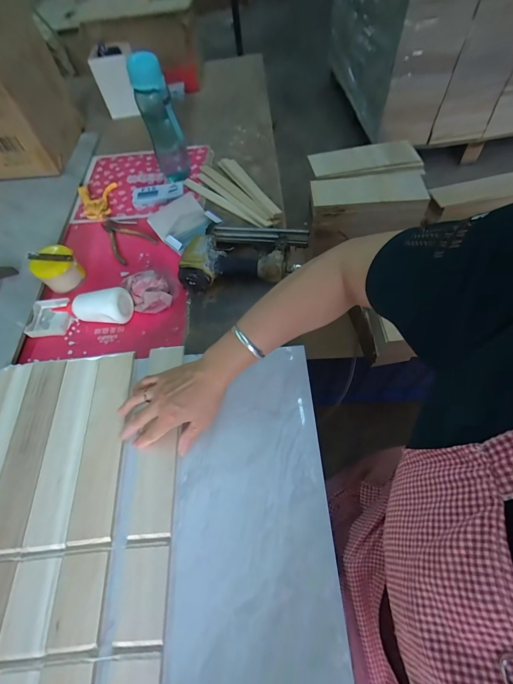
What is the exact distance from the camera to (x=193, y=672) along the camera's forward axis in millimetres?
325

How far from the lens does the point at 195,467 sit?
42.9 centimetres

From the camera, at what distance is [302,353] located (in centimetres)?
50.6

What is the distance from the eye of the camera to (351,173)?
81.5cm

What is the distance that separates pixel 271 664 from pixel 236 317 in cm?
45.2

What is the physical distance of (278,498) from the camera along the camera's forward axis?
0.41 metres

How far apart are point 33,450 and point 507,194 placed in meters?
1.29

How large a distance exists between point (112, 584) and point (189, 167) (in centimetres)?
86.5

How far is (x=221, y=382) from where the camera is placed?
1.330 ft

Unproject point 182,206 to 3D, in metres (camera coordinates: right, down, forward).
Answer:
(-0.168, -0.309, 0.703)

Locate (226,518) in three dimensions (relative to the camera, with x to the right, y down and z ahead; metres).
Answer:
(-0.039, 0.228, 0.397)

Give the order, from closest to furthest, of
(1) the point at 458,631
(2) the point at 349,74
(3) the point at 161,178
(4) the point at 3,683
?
(1) the point at 458,631
(4) the point at 3,683
(3) the point at 161,178
(2) the point at 349,74

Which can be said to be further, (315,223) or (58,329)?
(315,223)

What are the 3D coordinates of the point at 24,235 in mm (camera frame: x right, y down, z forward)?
(-542, -248, 719)

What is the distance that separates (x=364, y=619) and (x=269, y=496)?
16.5 cm

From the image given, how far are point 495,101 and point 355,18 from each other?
938 mm

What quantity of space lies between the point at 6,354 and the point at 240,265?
0.45 m

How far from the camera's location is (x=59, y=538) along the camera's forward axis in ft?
1.29

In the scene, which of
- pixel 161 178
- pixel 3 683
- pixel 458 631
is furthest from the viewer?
pixel 161 178

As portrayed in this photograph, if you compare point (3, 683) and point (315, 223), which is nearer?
point (3, 683)

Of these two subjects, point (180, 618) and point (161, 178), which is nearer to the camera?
point (180, 618)

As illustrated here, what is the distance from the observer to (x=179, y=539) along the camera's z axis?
38.5 cm

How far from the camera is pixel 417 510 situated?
0.767ft
